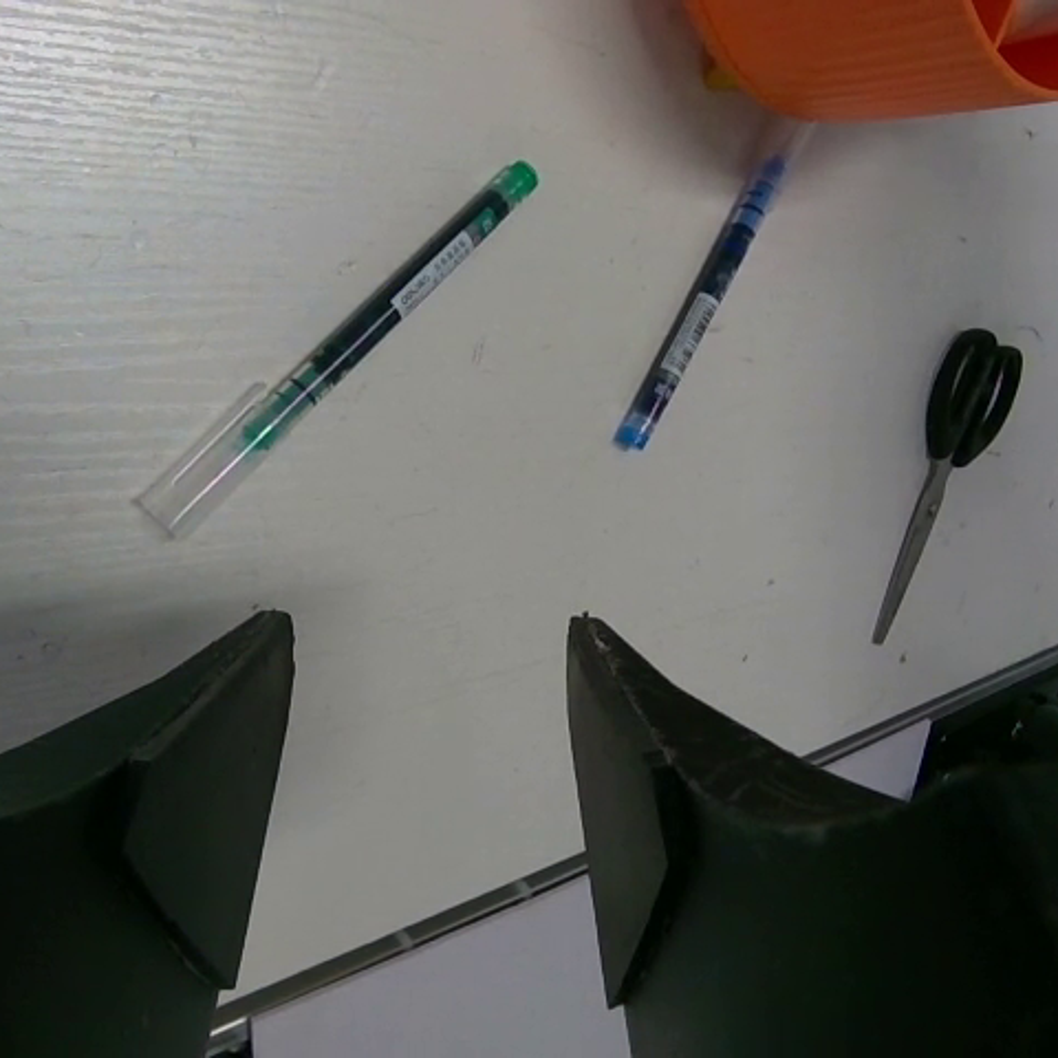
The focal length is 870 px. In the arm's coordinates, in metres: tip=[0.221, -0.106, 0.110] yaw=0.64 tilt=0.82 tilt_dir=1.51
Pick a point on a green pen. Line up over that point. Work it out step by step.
Green pen: pixel (347, 342)
Where the gripper would land: (224, 511)
Error right in the image ≈ 0.034 m
Error up in the image ≈ 0.042 m
Image right, in the arm's axes = (cos(yaw), sin(yaw)) = (cos(0.64), sin(0.64)) = (0.802, 0.597)
Image up, in the arm's axes = (-sin(yaw), cos(yaw)) = (-0.597, 0.802)
Move = error right × image right + error up × image up = 0.034 × (0.802, 0.597) + 0.042 × (-0.597, 0.802) = (0.002, 0.054) m
Target = tip + move = (0.221, -0.106) + (0.002, 0.054) = (0.223, -0.052) m
Length of the move = √(0.002² + 0.054²) = 0.054 m
Lined up already (within 0.02 m)? 0.054 ≥ 0.02, so no
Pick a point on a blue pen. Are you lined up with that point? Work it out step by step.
Blue pen: pixel (704, 320)
Where the gripper would land: (224, 511)
Error right in the image ≈ 0.167 m
Error up in the image ≈ 0.045 m
Image right, in the arm's axes = (cos(yaw), sin(yaw)) = (cos(0.64), sin(0.64)) = (0.802, 0.597)
Image up, in the arm's axes = (-sin(yaw), cos(yaw)) = (-0.597, 0.802)
Move = error right × image right + error up × image up = 0.167 × (0.802, 0.597) + 0.045 × (-0.597, 0.802) = (0.107, 0.136) m
Target = tip + move = (0.221, -0.106) + (0.107, 0.136) = (0.328, 0.030) m
Length of the move = √(0.107² + 0.136²) = 0.173 m
Lined up (within 0.02 m)? 0.173 ≥ 0.02, so no
